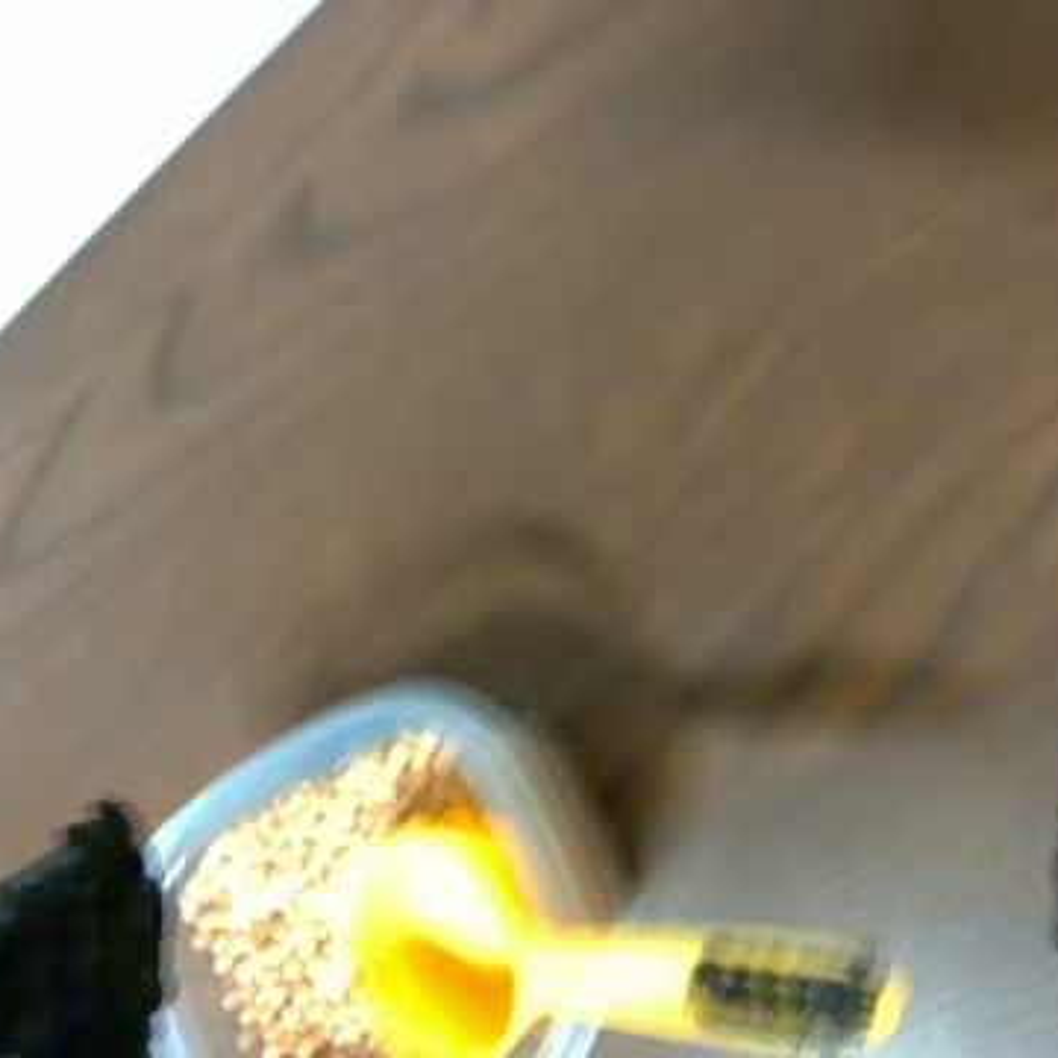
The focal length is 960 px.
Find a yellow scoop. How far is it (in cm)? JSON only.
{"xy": [477, 971], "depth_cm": 27.4}
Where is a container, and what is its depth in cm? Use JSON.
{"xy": [515, 777], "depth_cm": 25.9}
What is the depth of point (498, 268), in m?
0.35
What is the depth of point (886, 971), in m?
0.28
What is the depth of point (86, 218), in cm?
43.9
